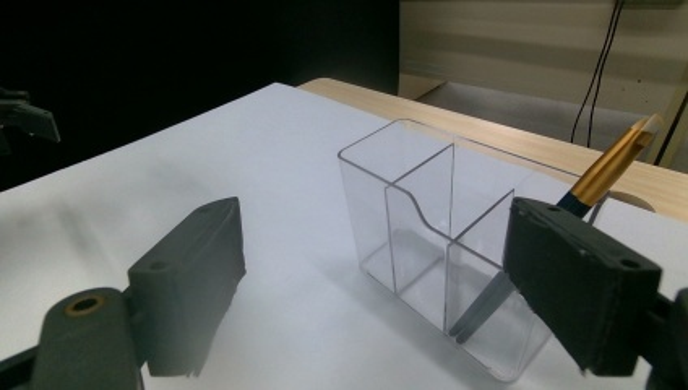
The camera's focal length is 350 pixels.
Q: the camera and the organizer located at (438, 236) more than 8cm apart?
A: Yes
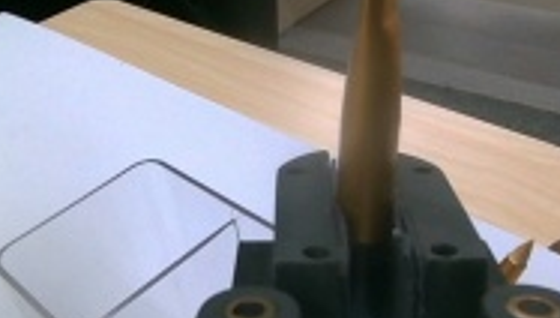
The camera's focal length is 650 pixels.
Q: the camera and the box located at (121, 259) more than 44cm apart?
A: No
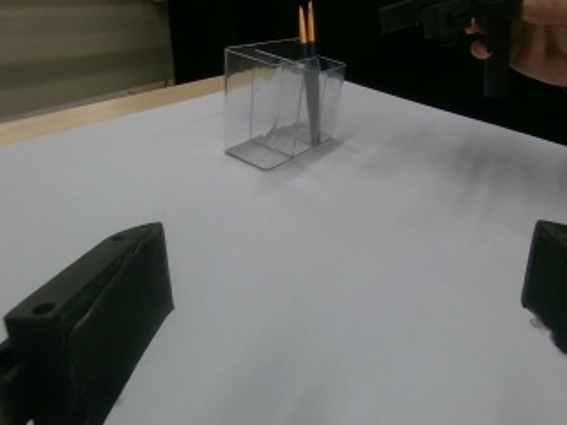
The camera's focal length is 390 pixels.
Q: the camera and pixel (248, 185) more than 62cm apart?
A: No
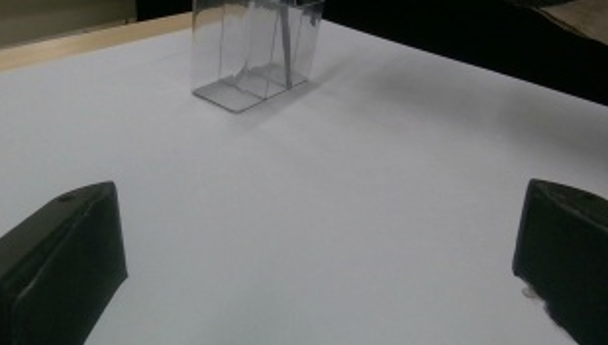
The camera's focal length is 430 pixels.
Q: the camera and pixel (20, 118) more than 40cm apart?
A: No
